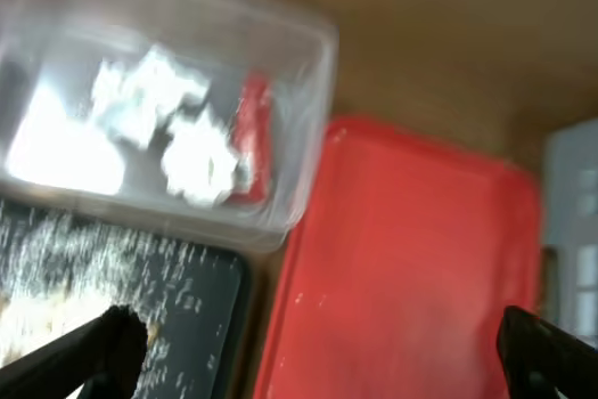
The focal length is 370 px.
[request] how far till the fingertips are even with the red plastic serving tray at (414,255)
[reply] 27.6 cm
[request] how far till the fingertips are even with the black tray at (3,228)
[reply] 20.6 cm
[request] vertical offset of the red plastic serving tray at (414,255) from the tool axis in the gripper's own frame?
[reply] Down: 17.4 cm
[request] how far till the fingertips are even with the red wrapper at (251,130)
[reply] 29.9 cm
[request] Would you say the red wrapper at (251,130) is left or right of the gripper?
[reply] Left
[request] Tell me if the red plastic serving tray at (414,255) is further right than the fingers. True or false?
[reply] True
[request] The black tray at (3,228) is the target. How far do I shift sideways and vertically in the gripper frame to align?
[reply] Left: 28.2 cm and down: 9.7 cm
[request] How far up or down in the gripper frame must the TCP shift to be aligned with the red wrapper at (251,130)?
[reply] Down: 3.6 cm
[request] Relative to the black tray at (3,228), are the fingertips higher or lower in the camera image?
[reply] Lower
